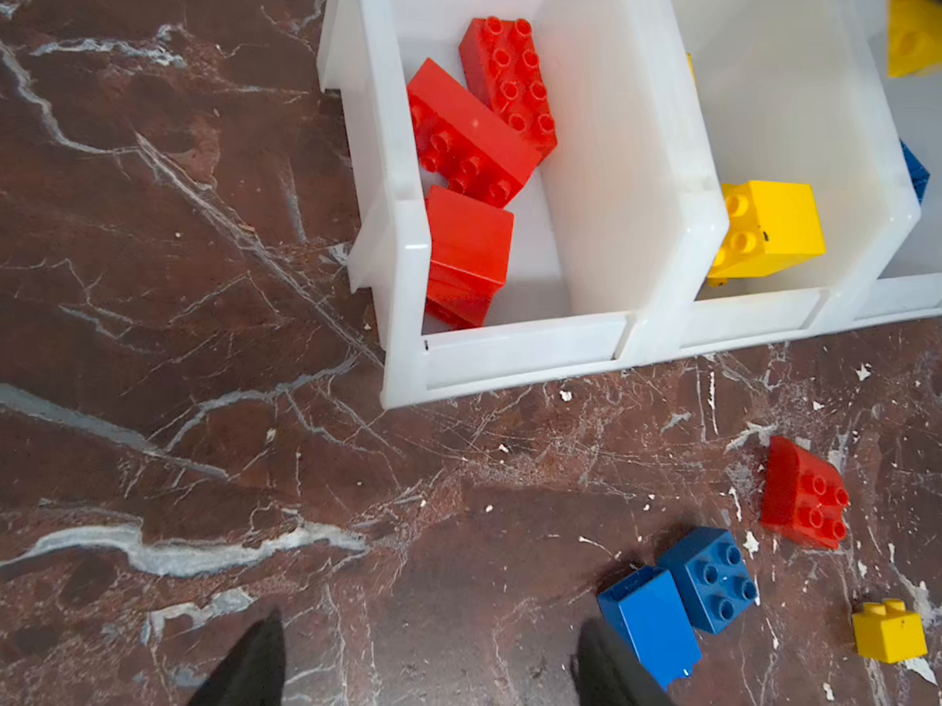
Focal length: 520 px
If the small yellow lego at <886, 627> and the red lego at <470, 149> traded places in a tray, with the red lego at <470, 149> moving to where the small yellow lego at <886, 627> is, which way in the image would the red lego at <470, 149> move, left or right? right
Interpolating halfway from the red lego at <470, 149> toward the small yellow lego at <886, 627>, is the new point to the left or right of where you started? right
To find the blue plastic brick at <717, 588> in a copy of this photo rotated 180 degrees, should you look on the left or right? left
